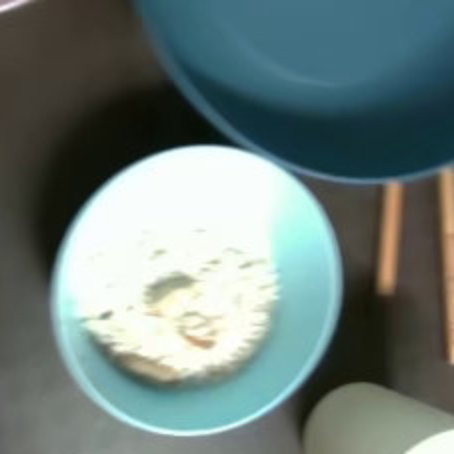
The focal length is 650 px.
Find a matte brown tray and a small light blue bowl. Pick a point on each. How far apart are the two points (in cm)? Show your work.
Matte brown tray: at (29, 95), depth ≈ 27.6 cm
Small light blue bowl: at (197, 185), depth ≈ 27.3 cm
Difference in the image plane ≈ 8.1 cm
Depth difference = 27.6 - 27.3 = 0.3 cm
Straight-line distance = sqrt(difference in the image plane^2 + depth difference^2) = sqrt(8.1^2 + 0.3^2) = 8.1 cm
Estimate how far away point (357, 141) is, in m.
0.282
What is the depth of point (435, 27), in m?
0.294
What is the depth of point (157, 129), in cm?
29.2
